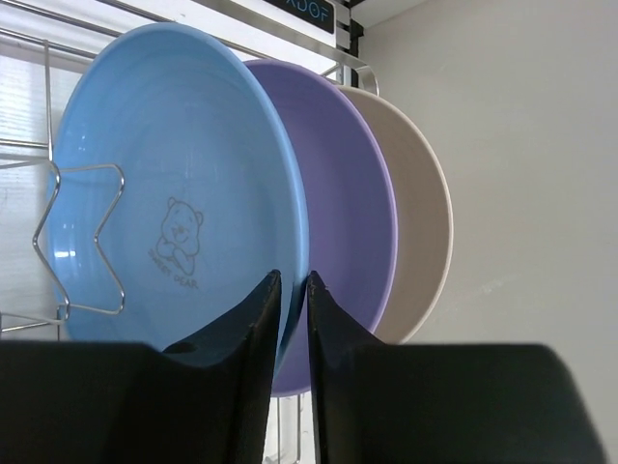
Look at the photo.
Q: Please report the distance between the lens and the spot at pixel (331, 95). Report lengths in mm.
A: 189 millimetres
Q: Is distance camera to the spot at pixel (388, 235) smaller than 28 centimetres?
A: yes
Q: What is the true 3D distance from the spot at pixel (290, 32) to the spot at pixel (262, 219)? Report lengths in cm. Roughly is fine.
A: 15 centimetres
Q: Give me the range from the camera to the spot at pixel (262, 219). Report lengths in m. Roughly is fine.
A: 0.17 metres
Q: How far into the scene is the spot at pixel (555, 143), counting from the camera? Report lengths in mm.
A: 374 millimetres
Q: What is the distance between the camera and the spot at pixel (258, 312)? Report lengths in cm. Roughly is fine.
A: 10 centimetres
